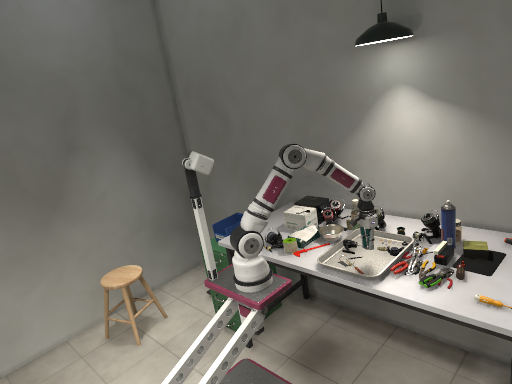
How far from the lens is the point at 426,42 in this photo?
5.647ft

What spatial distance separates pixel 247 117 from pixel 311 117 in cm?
56.5

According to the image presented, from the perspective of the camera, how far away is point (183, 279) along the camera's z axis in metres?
3.379

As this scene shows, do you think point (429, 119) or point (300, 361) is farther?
point (300, 361)

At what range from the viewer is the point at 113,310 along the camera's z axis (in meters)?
2.735

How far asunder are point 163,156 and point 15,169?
1101 millimetres

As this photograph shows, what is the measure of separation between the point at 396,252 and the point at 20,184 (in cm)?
234.8

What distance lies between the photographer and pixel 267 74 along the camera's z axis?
2.434 metres

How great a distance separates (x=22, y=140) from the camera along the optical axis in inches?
96.47

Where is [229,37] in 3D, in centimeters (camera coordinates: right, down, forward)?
(-18.2, -105.9, 256.1)

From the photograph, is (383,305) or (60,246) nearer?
(383,305)

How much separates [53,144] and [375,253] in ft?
7.279

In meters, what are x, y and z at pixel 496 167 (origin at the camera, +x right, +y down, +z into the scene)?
(1.087, -0.111, 1.688)

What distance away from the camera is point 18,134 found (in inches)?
95.71

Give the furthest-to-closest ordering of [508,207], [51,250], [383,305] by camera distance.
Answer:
1. [51,250]
2. [383,305]
3. [508,207]

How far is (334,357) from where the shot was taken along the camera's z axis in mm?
2197

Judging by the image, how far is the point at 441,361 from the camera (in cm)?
204.4

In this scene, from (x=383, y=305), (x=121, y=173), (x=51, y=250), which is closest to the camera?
(x=383, y=305)

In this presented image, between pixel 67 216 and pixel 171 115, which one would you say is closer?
pixel 67 216

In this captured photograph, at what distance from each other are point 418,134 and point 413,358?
4.081 ft

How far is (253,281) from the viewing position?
4.953 feet

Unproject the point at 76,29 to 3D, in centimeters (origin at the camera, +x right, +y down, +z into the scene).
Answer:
(-125.7, -113.8, 261.5)

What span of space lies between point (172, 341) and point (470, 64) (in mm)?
2387
